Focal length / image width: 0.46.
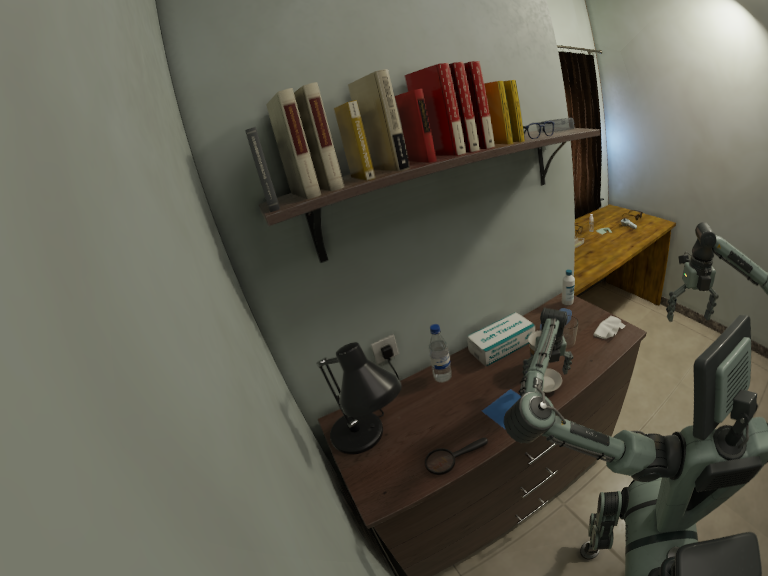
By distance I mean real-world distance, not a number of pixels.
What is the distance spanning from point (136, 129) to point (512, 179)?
1.120 meters

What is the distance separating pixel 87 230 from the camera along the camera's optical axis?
146mm

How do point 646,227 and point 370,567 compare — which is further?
point 646,227

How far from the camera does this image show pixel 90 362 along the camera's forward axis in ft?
0.377

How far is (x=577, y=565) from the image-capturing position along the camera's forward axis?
1.022m

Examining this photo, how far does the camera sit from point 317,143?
0.672m

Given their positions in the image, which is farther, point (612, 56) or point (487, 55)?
point (612, 56)

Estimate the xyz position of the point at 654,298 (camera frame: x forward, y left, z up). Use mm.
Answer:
(2344, -2286, -89)

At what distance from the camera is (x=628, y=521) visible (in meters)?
0.754

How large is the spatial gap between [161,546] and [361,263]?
3.030ft

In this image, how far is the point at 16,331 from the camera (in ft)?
0.232

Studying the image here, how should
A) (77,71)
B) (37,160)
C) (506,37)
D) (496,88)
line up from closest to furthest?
(37,160), (77,71), (496,88), (506,37)

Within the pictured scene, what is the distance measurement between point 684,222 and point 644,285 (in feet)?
2.260

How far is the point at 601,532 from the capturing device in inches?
32.98

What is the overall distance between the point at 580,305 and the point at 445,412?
0.770 m

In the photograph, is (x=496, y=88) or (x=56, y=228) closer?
(x=56, y=228)

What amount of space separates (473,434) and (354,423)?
0.357 metres

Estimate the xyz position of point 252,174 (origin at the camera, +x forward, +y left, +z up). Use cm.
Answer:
(79.3, 32.5, 28.1)

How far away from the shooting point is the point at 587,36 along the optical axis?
6.162ft

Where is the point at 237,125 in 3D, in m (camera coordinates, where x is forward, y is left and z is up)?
(0.733, 0.354, 0.393)

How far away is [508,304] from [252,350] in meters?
1.012

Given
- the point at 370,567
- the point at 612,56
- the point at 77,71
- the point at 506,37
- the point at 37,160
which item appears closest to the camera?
the point at 37,160

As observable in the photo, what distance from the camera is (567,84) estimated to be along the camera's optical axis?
1.848 metres
